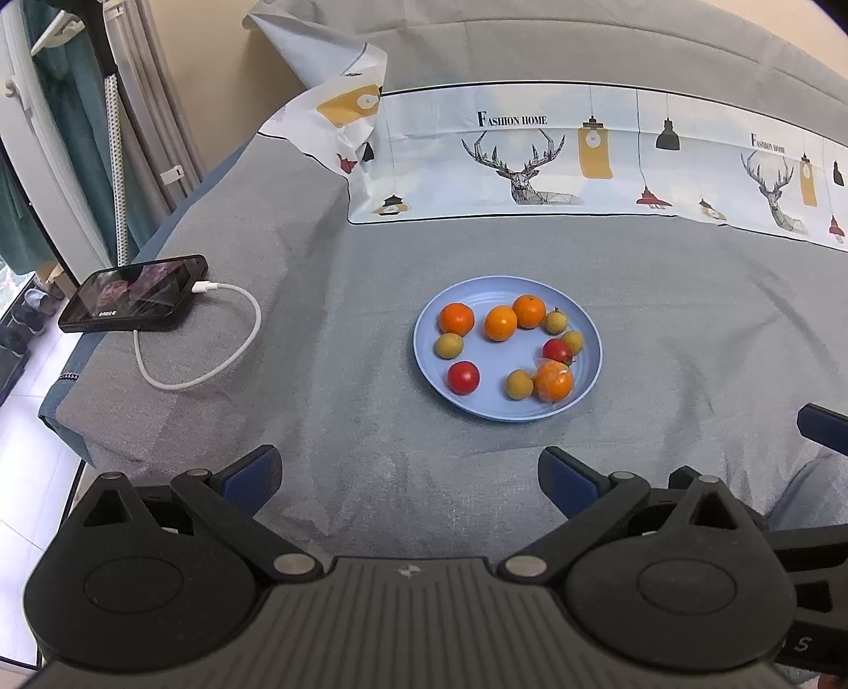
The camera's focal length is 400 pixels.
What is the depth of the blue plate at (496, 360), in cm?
41.9
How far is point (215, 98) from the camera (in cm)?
74.4
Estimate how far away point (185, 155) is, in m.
0.791
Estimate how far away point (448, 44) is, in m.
0.526
